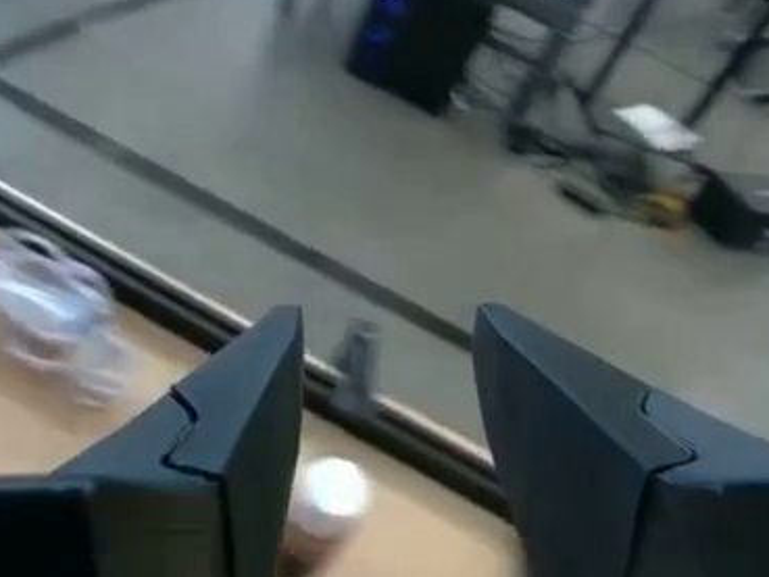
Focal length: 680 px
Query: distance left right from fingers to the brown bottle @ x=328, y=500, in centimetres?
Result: Left by 1.6 cm.
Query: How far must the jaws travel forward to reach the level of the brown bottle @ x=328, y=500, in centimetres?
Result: 12.7 cm.
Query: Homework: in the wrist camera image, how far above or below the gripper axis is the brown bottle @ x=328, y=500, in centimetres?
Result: Down by 15.0 cm.
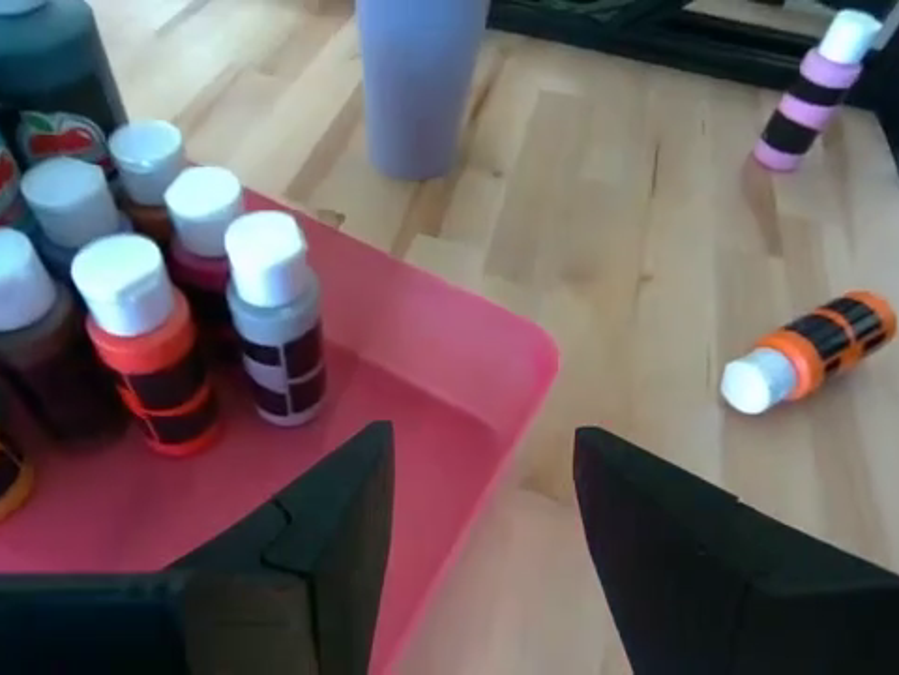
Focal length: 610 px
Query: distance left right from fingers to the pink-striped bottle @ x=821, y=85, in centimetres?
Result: Right by 23.9 cm.
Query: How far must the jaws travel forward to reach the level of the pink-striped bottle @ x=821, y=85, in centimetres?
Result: 32.3 cm.
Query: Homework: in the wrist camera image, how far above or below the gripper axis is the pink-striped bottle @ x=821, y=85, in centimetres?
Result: Up by 7.9 cm.
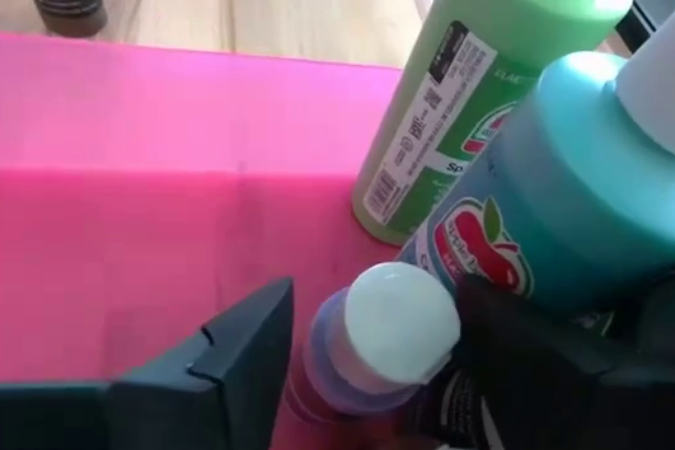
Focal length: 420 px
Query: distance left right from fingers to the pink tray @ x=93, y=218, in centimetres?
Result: Left by 12.6 cm.
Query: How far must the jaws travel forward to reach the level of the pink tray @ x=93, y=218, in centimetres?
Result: 8.1 cm.
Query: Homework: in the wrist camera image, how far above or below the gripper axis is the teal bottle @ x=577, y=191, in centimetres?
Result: Up by 3.4 cm.
